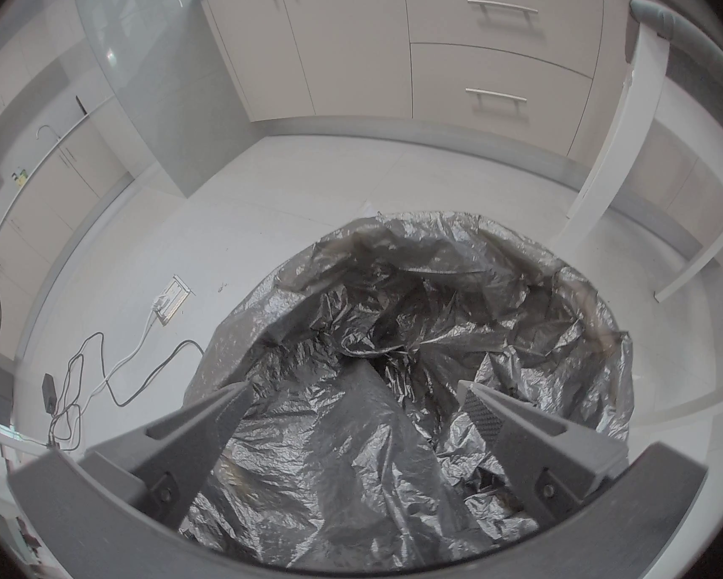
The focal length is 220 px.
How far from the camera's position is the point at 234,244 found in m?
0.53

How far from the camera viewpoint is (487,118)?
43.7cm

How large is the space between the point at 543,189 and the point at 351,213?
57.0cm

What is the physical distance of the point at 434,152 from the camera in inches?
24.50

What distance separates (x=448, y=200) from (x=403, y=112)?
0.32 meters

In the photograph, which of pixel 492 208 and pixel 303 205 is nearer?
pixel 492 208

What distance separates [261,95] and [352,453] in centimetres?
111.6

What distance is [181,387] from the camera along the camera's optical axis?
0.35 m

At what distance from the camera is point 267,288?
124 millimetres

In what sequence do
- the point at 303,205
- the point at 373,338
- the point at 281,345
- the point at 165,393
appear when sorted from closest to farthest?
the point at 281,345
the point at 373,338
the point at 165,393
the point at 303,205

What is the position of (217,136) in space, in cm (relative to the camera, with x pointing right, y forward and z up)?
(-62.6, 70.3, 66.1)

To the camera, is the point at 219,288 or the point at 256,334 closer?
the point at 256,334

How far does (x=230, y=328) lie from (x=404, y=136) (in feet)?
2.66

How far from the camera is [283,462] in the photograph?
0.09 meters

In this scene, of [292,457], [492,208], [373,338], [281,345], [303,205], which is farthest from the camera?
[303,205]

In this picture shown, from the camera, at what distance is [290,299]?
0.394 ft

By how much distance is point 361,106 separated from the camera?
0.57 metres

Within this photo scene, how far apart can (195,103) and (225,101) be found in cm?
14.6

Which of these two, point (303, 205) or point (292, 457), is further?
point (303, 205)

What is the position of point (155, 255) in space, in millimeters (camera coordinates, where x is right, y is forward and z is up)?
(-731, 580, 112)

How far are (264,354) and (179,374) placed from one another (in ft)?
1.46

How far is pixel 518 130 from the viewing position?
16.45 inches

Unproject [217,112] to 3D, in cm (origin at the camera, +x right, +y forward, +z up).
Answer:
(-61.2, 64.6, 75.1)
